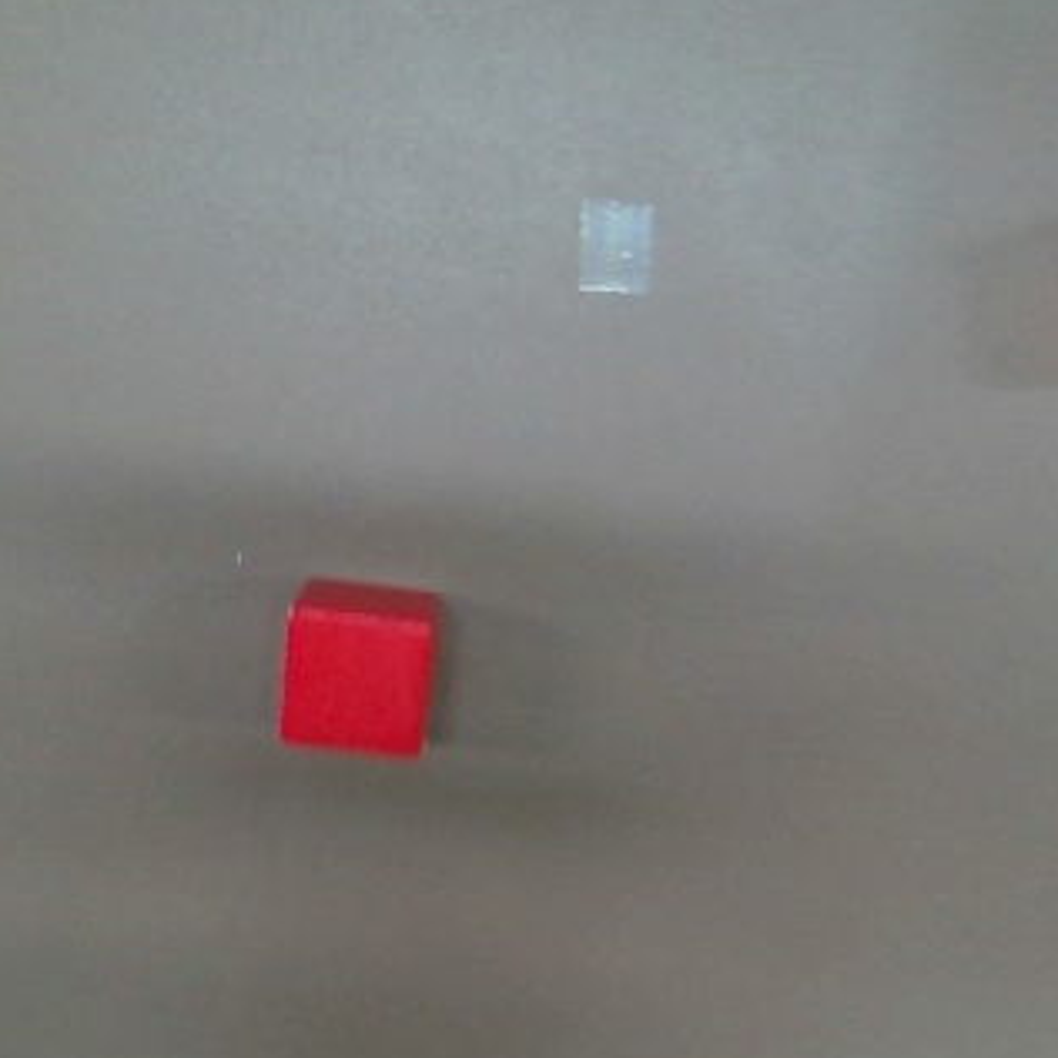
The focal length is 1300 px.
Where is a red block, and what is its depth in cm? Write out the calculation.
Pixel: (356, 694)
Opposite edges: (350, 747), (368, 587)
Span in the image = √((368 − 350)² + (747 − 587)²) = 161 px
Real span ≈ 5.5 cm
Distance = focal length × real span ÷ span in the image = 1300 × 5.5 ÷ 161 = 44.4 cm
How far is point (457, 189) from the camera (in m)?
0.439
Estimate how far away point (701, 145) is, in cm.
43.6
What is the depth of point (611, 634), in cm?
48.2
